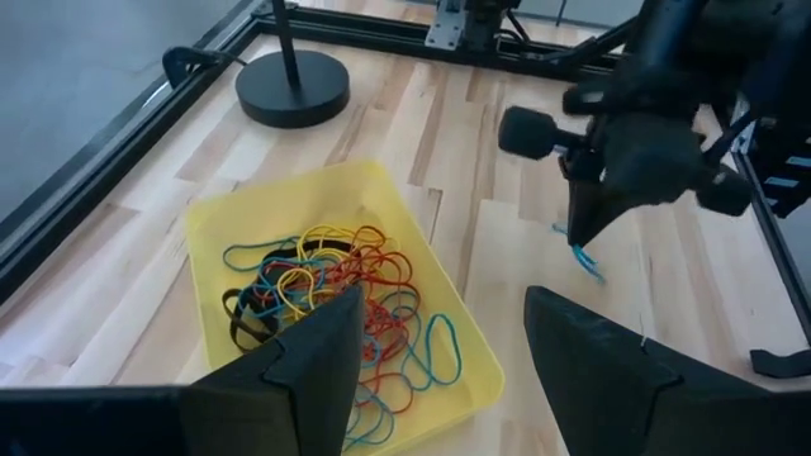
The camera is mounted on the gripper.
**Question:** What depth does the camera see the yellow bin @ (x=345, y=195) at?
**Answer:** 17.6 inches

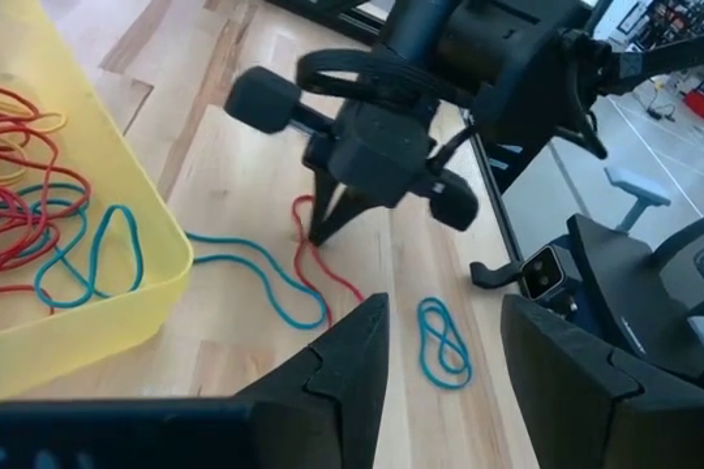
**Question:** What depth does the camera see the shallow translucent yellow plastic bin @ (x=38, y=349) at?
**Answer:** 6.9 inches

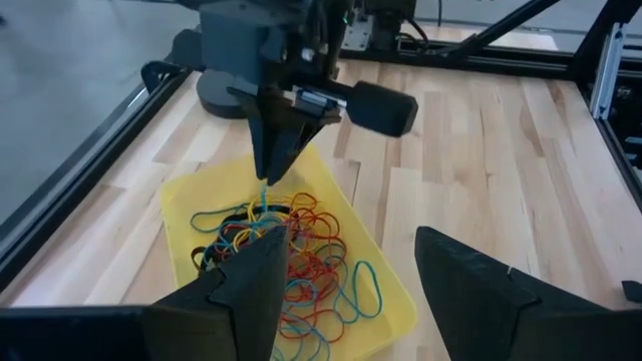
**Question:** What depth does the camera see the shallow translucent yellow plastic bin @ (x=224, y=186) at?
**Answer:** 16.7 inches

